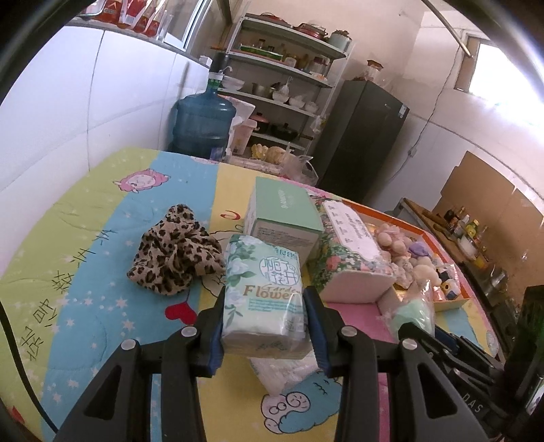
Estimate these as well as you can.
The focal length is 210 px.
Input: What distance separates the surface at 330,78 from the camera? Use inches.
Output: 61.4 inches
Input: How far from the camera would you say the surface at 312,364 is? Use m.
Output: 0.133 meters
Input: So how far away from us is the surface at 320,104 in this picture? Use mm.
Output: 1635 millimeters
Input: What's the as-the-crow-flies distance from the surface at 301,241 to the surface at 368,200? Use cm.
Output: 227.3 centimeters
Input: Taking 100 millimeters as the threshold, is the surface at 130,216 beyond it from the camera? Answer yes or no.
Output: Yes
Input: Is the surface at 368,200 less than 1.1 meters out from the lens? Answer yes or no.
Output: No
